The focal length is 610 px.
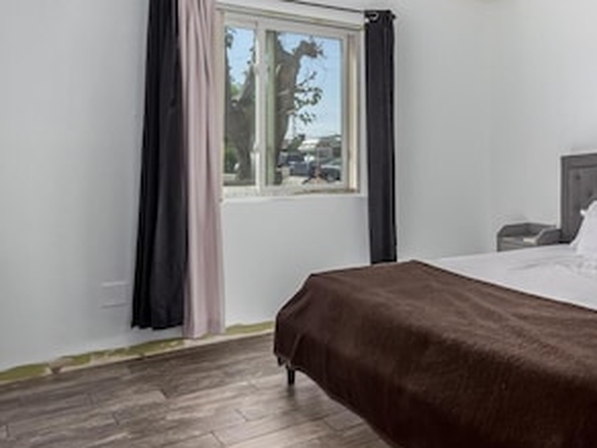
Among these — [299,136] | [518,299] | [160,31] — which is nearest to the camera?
[518,299]

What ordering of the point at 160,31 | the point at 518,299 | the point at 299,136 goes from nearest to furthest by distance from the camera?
the point at 518,299 < the point at 160,31 < the point at 299,136

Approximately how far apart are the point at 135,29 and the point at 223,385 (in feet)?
6.95

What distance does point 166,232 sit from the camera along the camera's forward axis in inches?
151

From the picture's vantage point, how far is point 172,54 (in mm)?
3801

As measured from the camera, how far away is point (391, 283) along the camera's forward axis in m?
2.98

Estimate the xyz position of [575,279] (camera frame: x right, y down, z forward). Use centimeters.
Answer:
(142, 29, 298)

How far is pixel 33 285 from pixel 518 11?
3.92 meters

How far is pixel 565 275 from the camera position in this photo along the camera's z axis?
308 cm

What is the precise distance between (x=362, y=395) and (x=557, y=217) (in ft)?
8.82

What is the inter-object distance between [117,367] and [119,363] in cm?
6

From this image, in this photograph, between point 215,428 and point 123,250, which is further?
point 123,250

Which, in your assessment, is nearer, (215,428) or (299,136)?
(215,428)

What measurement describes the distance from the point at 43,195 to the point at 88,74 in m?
0.72

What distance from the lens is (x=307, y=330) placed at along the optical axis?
3.08 meters

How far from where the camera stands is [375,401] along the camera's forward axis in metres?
2.46

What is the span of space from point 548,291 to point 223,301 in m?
2.14

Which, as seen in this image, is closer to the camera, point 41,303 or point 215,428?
point 215,428

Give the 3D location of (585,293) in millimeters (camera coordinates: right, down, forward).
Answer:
(1326, 330, 2686)

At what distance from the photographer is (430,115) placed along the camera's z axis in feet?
15.9

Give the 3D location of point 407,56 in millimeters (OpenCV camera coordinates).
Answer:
(863, -1326, 4684)

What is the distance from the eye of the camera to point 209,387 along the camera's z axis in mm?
3486

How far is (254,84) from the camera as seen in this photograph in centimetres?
427
